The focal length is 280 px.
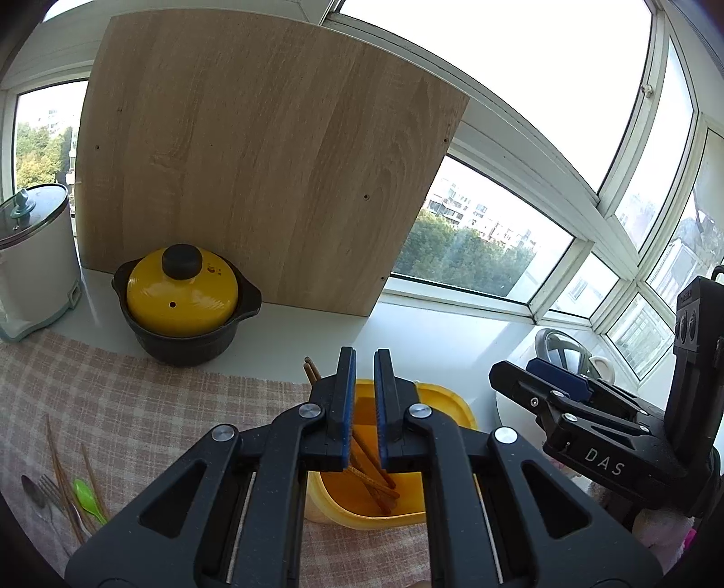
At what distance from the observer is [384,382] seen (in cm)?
9.5

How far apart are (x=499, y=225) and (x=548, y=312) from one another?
53.4 centimetres

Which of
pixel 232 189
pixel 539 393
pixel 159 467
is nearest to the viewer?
pixel 539 393

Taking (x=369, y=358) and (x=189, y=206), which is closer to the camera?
(x=189, y=206)

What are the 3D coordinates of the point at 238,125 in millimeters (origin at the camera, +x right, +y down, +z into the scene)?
(-152, -197, 277)

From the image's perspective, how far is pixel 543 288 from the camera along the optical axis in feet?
2.560

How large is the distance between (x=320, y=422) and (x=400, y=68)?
0.386 metres

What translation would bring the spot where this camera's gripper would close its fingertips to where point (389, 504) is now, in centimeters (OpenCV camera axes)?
(2.9, 20.2, 10.4)

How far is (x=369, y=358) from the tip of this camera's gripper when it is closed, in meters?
0.312

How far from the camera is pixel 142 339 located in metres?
0.235

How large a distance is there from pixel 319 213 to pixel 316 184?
1.70 inches

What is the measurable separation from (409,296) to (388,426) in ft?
1.795

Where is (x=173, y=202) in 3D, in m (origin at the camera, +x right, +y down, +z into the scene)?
(-0.257, -0.114, 0.304)

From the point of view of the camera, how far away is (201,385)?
275 millimetres

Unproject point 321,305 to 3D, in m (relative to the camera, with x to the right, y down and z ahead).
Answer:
(-0.071, 0.034, 0.470)

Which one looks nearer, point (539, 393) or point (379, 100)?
point (539, 393)

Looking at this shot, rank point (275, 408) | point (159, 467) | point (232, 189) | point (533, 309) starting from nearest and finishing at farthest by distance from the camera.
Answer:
point (159, 467) → point (275, 408) → point (232, 189) → point (533, 309)

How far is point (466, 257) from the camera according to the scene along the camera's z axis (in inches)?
24.97

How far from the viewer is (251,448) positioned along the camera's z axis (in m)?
0.065

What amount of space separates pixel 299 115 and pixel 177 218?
21.5 centimetres

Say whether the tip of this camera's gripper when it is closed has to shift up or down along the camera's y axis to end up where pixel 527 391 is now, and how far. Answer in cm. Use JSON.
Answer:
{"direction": "down", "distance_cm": 2.6}

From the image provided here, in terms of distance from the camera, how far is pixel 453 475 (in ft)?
0.169

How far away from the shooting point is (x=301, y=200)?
358 millimetres

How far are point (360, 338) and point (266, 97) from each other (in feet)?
1.266

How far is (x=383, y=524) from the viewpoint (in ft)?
0.398

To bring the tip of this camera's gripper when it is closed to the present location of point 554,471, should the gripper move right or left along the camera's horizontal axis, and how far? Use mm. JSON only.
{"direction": "right", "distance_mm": 50}

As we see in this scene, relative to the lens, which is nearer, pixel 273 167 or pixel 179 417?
pixel 179 417
